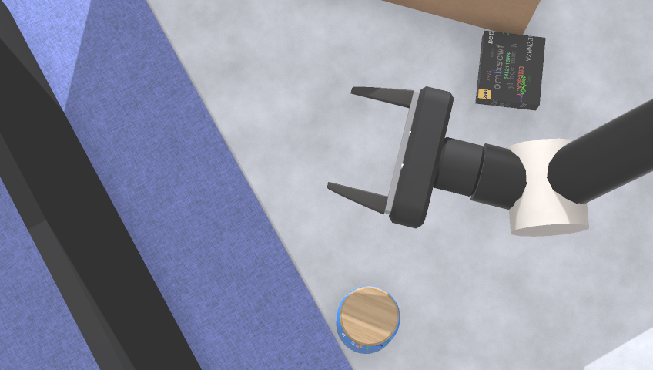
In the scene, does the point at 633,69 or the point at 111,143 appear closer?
the point at 633,69

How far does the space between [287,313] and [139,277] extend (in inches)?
12.72

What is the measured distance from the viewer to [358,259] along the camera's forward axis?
1326mm

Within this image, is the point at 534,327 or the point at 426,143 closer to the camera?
the point at 426,143

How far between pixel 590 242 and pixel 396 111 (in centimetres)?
26.4

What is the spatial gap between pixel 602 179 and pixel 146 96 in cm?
115.9

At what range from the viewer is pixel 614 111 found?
4.458 ft

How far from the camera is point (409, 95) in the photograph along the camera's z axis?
3.915ft

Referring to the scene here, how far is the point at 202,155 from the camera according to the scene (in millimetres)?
2086

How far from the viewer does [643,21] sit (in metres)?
1.38

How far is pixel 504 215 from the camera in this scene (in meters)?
1.33

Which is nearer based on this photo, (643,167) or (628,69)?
(643,167)

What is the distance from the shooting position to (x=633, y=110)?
1.09 metres

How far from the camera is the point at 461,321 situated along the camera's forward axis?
131.2cm

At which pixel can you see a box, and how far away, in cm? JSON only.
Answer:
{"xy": [510, 70], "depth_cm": 134.1}

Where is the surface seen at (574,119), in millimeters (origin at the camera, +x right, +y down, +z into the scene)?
(285, -76, 1357)

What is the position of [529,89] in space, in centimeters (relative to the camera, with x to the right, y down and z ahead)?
(22.9, -10.8, 133.7)

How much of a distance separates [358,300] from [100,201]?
2.487 ft
